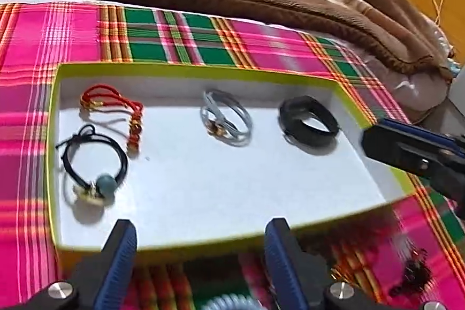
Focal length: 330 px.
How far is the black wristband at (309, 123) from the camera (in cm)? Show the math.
True span ≈ 5.8 cm
Endpoints: (282, 103), (333, 140)
Apparent span = sqrt((333 - 282)^2 + (140 - 103)^2) = 63 px
Depth = focal length * true span / apparent span = 330 * 5.8 / 63 = 30.4 cm
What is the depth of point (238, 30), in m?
0.412
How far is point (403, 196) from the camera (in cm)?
23.0
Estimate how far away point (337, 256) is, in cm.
21.7
